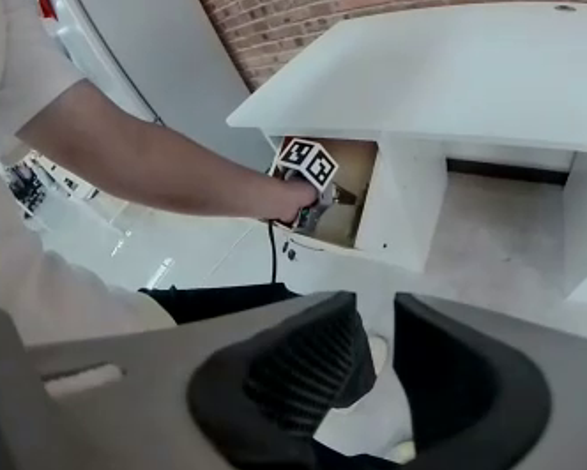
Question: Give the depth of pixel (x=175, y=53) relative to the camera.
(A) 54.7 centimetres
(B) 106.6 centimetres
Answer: (B) 106.6 centimetres

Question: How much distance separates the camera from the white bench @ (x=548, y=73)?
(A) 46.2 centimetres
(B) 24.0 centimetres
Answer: (B) 24.0 centimetres

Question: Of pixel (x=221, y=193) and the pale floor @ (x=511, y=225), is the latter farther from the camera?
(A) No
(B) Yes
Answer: (B) Yes

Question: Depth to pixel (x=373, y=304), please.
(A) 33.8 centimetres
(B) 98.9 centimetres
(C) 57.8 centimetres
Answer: (B) 98.9 centimetres

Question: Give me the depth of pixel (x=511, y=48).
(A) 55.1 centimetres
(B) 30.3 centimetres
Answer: (B) 30.3 centimetres

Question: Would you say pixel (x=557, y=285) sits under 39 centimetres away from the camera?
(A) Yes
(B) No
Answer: (B) No

